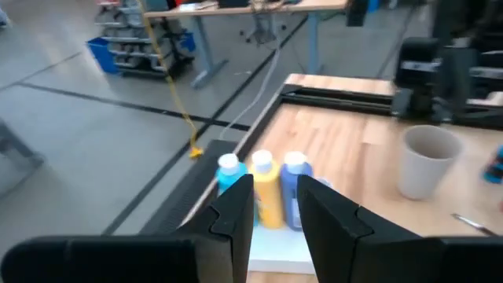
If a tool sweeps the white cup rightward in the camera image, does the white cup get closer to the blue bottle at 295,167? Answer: no
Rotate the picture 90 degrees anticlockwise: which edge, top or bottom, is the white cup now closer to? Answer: top
